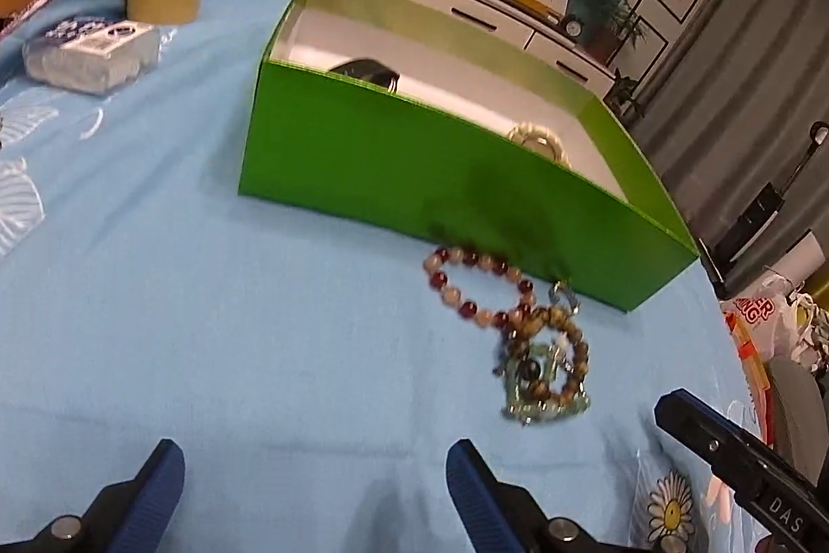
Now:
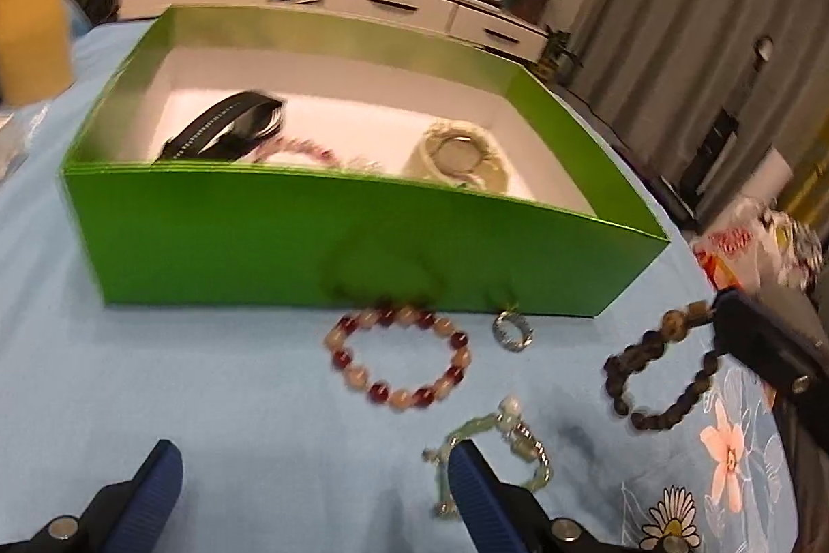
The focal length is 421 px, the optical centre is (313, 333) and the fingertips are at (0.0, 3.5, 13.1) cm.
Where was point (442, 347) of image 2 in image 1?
[512, 289]
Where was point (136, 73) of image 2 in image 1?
[291, 15]
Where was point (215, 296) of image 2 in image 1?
[339, 205]
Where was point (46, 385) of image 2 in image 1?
[176, 243]
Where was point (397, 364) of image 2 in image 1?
[479, 293]
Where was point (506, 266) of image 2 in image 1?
[565, 247]
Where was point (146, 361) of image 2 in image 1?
[273, 242]
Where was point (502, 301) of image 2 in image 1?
[558, 275]
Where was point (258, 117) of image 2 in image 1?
[379, 81]
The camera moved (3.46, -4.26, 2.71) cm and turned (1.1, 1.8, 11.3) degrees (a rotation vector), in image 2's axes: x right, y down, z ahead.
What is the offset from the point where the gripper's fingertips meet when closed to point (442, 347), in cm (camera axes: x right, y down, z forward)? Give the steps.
In image 1: (512, 289)
Lens distortion: too large to triangulate
Depth by eye ≈ 18.4 cm
Right of the camera ≈ 5.8 cm
Down from the camera ≈ 0.6 cm
Offset = (right, down, depth) - fingertips = (5.8, 0.6, 18.4) - (0.0, 3.5, 13.1) = (5.8, -2.9, 5.3) cm
Between the fingers? no
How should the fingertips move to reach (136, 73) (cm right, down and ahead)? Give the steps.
In image 1: (291, 15)
Lens distortion: too large to triangulate
Depth by eye ≈ 16.6 cm
Right of the camera ≈ -8.9 cm
Down from the camera ≈ -12.9 cm
Offset = (right, down, depth) - fingertips = (-8.9, -12.9, 16.6) - (0.0, 3.5, 13.1) = (-8.9, -16.4, 3.5) cm
Between the fingers? no
